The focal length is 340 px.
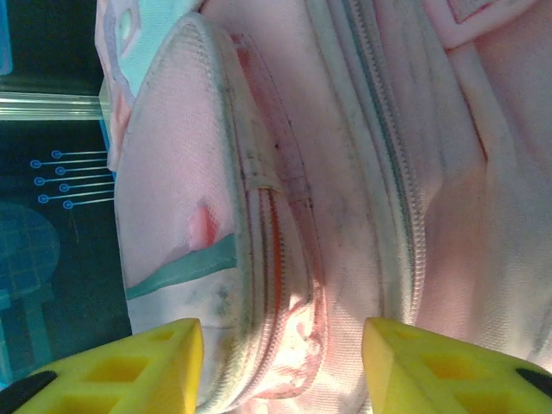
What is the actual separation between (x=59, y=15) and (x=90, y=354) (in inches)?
24.54

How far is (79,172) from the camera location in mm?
708

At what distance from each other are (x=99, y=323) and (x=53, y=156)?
0.351 metres

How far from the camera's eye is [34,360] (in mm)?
591

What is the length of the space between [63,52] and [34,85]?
0.120 m

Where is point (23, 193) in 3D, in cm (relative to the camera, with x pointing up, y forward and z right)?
(3.2, 64.3, -48.8)

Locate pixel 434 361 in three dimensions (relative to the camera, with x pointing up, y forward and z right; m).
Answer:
(-0.032, 0.071, 0.033)

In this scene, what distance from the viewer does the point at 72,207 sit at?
2.247 feet

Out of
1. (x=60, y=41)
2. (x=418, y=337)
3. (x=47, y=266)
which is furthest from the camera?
(x=47, y=266)

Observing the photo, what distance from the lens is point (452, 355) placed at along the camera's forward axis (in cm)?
7.0

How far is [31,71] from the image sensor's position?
1.993 feet

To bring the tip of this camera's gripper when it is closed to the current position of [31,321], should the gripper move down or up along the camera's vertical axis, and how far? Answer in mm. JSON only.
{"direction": "down", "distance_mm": 165}

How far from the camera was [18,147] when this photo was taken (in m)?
0.657

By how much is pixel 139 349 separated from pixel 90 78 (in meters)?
0.749

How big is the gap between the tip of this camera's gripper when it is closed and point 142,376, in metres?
0.040

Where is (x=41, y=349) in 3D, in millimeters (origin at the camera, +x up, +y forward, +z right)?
(-250, 600, -423)

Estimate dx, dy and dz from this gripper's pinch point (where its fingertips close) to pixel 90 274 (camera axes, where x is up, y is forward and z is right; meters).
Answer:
(-0.095, 0.581, -0.376)

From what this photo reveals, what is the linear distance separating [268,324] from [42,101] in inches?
31.11

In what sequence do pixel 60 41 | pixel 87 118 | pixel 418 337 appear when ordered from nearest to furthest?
1. pixel 418 337
2. pixel 60 41
3. pixel 87 118

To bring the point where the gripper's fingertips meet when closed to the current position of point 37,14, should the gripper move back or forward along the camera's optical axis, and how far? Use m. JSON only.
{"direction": "forward", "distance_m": 0.406}

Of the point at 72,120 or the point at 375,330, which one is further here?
the point at 72,120

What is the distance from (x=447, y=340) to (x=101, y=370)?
74mm

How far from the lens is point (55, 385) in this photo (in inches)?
2.37

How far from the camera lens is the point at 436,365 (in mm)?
71

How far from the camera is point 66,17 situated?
51.9 cm

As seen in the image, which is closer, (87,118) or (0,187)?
(0,187)
